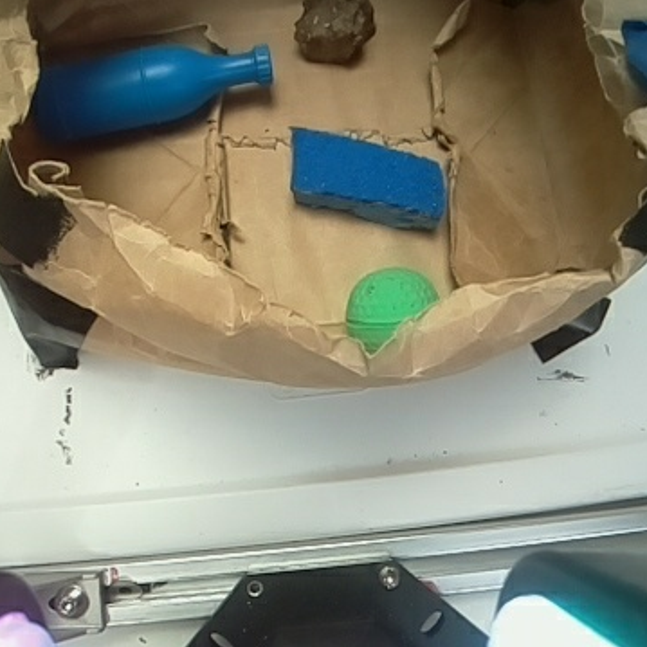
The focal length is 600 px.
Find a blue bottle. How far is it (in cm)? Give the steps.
Pixel: (145, 87)
Edge pixels: (145, 49), (159, 124)
Apparent size = √((159 − 145)² + (124 − 49)²) = 76 px
Physical size ≈ 3.3 cm
Depth = focal length × physical size ÷ apparent size = 600 × 3.3 ÷ 76 = 26.1 cm
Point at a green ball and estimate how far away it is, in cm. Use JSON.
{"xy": [388, 298], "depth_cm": 24.1}
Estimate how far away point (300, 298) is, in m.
0.279
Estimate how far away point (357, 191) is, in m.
0.261
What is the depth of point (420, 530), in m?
0.278
